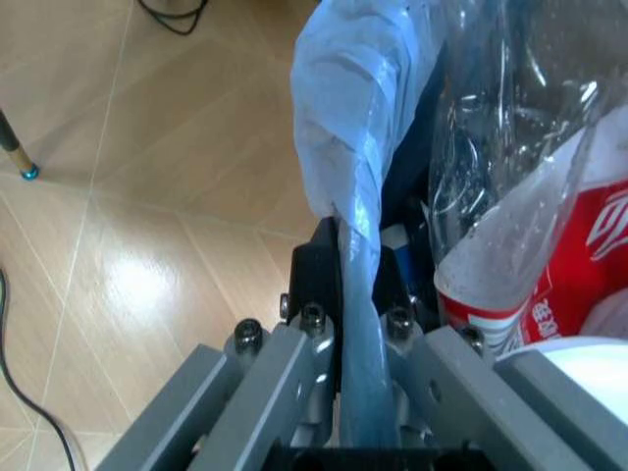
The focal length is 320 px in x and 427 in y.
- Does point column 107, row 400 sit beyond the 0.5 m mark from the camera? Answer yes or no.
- Yes.
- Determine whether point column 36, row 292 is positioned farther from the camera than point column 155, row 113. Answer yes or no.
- No.
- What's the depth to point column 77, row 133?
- 0.784 m.
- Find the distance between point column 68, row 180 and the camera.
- 0.762 m.
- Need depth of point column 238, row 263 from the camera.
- 0.841 m.
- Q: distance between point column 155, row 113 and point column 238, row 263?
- 0.369 m.
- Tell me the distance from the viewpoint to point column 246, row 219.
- 0.866 m.
